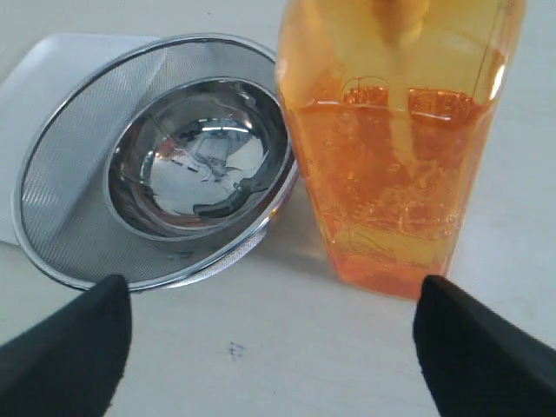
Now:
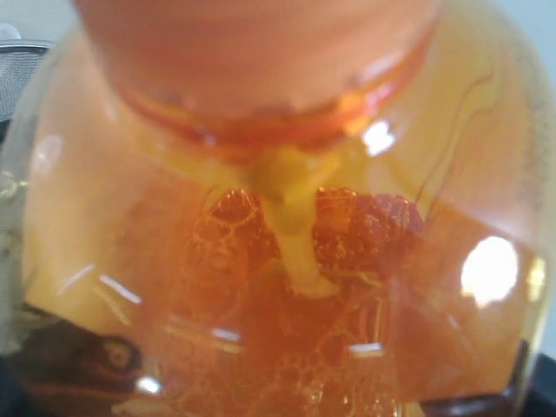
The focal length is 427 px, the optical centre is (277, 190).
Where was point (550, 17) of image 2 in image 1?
out of view
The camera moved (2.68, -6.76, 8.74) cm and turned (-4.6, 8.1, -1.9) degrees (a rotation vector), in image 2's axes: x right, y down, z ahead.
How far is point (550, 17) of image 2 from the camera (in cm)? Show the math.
In image 1: out of view, so can't triangulate
Depth by eye ≈ 32.2 cm
